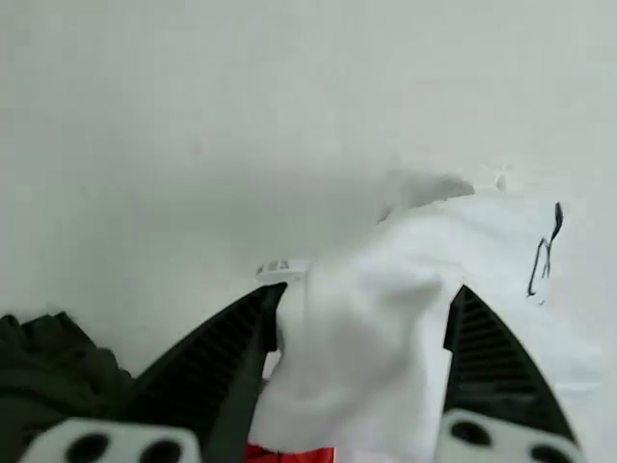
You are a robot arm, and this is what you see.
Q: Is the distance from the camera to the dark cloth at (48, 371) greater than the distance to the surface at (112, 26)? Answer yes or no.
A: no
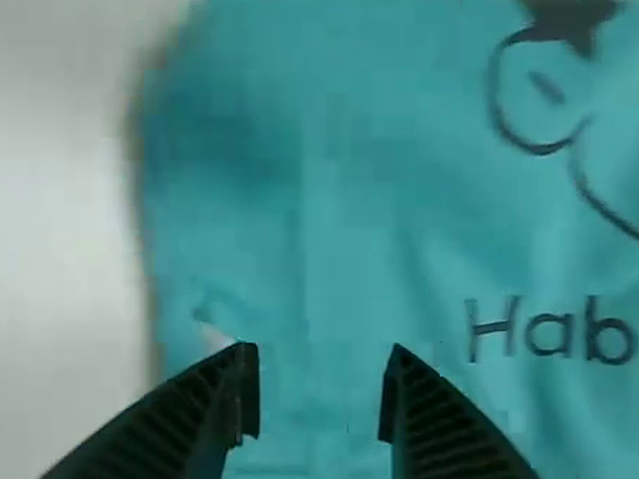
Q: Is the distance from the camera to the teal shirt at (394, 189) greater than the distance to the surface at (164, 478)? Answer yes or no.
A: yes
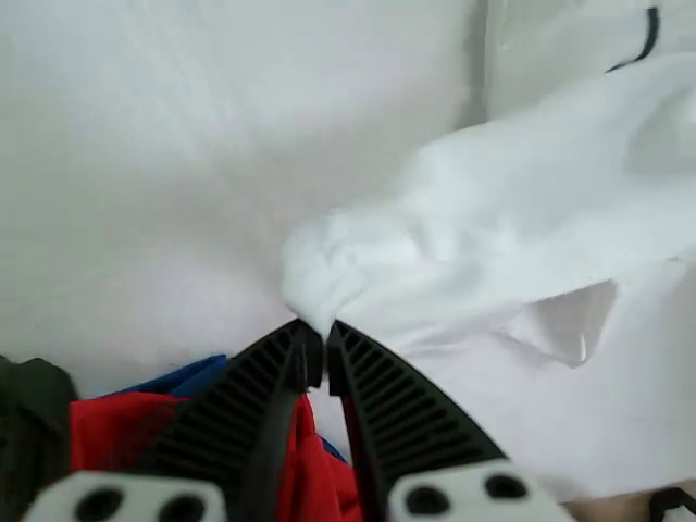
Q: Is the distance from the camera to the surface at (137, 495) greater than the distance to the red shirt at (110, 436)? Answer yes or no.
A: no
